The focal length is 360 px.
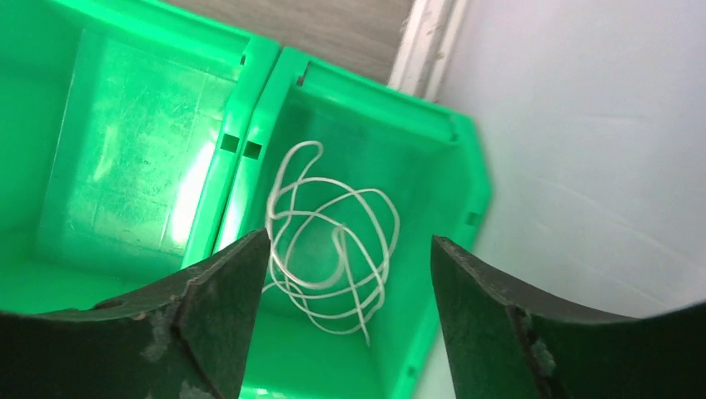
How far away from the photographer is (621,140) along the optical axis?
0.398ft

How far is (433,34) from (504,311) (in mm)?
215

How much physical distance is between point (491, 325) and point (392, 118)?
0.140 meters

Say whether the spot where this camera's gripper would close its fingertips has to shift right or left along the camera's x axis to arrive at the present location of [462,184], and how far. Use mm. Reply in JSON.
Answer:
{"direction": "right", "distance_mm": 60}

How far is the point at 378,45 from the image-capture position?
0.773 feet

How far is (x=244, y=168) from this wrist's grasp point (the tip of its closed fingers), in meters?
0.056

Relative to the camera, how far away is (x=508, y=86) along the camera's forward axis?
195 millimetres

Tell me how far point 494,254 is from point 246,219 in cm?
11.8

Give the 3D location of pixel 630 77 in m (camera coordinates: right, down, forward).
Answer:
(0.096, -0.043, 0.124)

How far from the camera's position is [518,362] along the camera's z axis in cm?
7.1

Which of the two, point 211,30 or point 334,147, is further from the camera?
point 334,147

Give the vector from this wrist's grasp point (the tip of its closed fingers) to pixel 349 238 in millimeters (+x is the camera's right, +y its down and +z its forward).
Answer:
(-1, 9, 101)

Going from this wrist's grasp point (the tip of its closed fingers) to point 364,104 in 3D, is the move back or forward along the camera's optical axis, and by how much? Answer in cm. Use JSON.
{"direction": "forward", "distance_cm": 4.8}

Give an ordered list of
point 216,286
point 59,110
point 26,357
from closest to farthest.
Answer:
point 26,357, point 216,286, point 59,110

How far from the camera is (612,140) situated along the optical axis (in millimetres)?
125

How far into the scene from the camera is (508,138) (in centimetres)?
18.3

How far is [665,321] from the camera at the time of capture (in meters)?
0.042

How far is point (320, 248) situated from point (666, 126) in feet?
0.631

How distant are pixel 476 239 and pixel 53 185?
0.819 feet

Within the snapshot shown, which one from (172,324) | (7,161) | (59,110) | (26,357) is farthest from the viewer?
(59,110)

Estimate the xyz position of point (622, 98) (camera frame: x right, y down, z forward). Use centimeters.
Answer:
(9.4, -3.6, 12.5)

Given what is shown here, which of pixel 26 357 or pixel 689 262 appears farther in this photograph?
pixel 689 262

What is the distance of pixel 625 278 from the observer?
108 mm

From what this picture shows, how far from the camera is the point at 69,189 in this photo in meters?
0.218

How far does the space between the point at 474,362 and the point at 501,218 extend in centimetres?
9.3

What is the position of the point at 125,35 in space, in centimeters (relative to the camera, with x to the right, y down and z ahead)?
(-11.9, -8.6, 18.5)

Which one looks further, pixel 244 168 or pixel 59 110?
pixel 59 110
